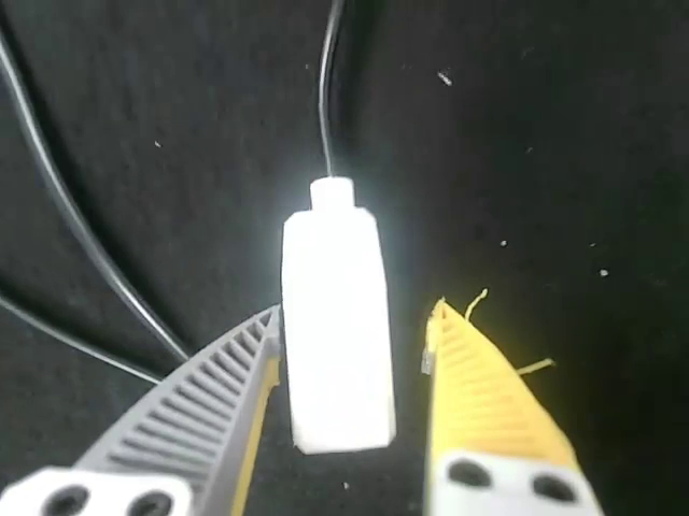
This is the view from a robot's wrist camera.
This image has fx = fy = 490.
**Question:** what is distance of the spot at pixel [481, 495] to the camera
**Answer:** The depth is 7.1 centimeters.

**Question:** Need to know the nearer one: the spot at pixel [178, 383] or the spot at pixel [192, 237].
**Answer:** The spot at pixel [178, 383], I think.

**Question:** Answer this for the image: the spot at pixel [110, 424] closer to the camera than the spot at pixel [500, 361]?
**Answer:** no

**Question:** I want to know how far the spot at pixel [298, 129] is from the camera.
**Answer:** 11.6 centimeters or so.

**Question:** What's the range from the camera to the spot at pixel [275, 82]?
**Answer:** It's roughly 11.5 centimeters from the lens.

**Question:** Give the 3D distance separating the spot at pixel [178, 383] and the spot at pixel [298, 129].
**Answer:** approx 6.2 centimeters

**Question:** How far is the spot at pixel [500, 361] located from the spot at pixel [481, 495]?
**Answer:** Around 3.5 centimeters.

